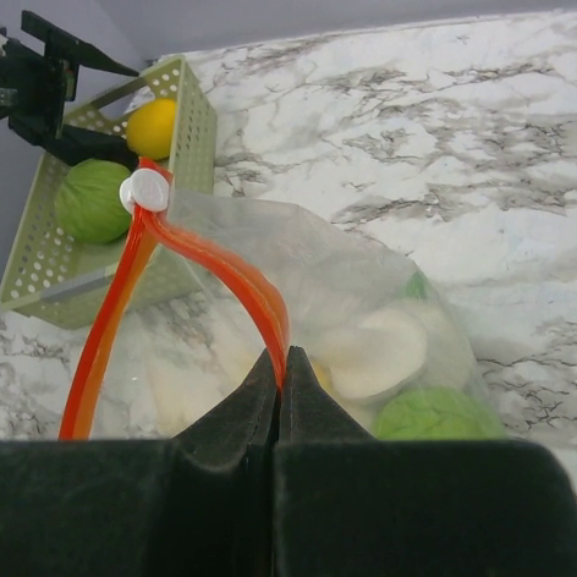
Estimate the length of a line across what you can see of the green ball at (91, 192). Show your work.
Real span ≈ 9.4 cm
Endpoints: (91, 159), (93, 242)
Span in the image = √((93 − 91)² + (242 − 159)²) = 83 px
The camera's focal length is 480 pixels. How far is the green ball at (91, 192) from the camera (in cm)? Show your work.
Depth = focal length × real span / span in the image = 480 × 9.4 / 83 = 54.4 cm
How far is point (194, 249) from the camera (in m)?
0.143
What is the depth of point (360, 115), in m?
0.508
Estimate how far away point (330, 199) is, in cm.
47.1
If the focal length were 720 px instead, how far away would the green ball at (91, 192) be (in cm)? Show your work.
Depth = focal length × real span / span in the image = 720 × 9.4 / 83 = 81.5 cm
